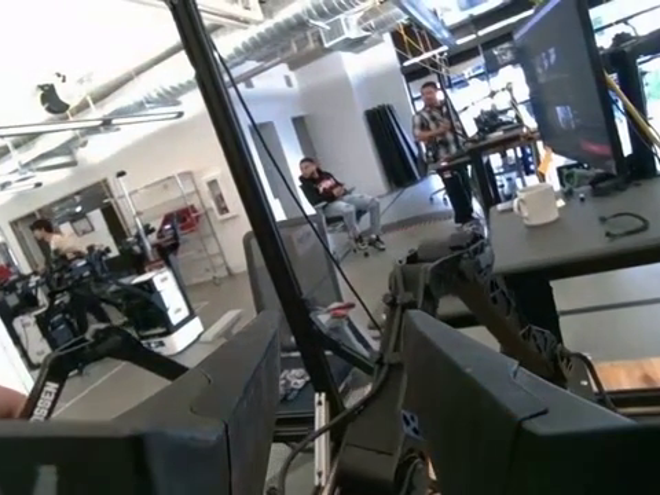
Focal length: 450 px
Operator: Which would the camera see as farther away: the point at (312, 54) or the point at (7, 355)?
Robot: the point at (312, 54)
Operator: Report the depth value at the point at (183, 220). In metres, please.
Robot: roughly 5.27 metres
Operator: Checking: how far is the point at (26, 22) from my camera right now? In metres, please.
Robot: roughly 3.38 metres
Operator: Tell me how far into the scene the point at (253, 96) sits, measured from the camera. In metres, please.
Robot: roughly 5.46 metres
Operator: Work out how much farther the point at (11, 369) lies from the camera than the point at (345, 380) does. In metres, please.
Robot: roughly 1.84 metres
